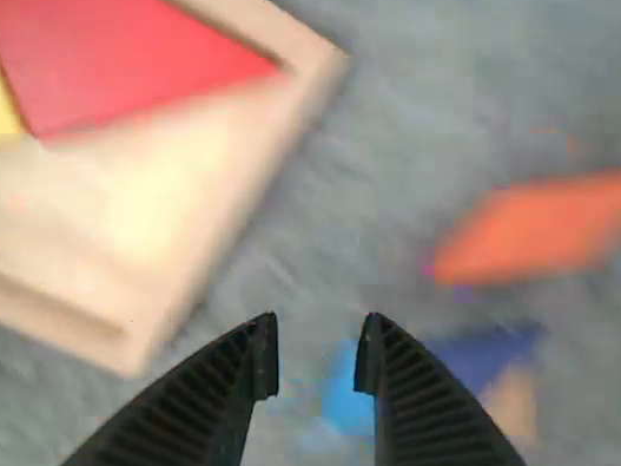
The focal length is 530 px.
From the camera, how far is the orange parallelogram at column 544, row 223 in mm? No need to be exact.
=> I'd say 165 mm.
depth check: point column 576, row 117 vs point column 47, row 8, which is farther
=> My answer is point column 576, row 117.
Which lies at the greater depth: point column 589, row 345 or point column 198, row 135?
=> Point column 589, row 345, it's more distant.
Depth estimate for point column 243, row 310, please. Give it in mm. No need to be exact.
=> Depth: 178 mm.
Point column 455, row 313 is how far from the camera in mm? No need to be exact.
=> Close to 183 mm.
